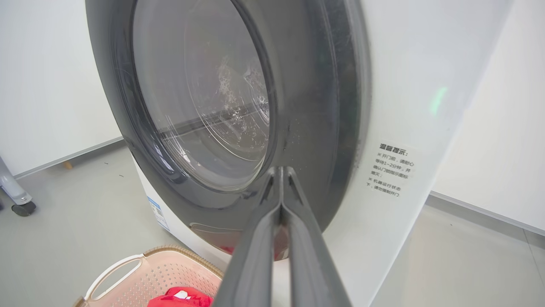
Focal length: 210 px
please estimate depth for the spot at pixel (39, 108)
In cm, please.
Approx. 69.7 cm

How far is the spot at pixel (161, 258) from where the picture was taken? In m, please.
Approx. 0.436 m

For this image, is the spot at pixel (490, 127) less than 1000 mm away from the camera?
Yep

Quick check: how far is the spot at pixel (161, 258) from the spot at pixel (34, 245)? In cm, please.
Approx. 45.1 cm

